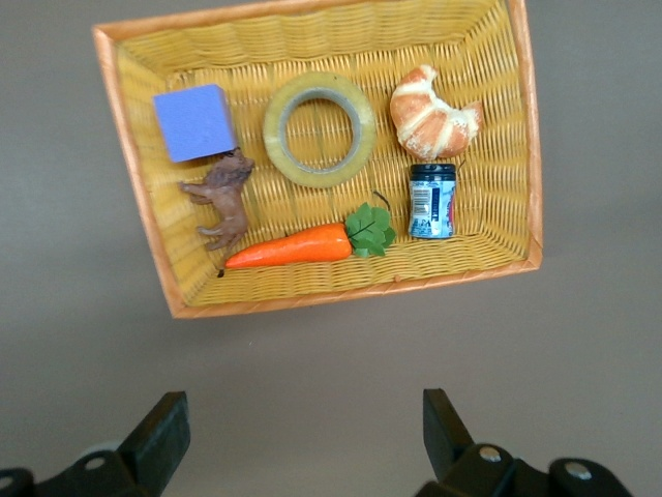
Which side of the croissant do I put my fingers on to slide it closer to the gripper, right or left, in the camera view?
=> right
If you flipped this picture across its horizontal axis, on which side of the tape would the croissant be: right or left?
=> right
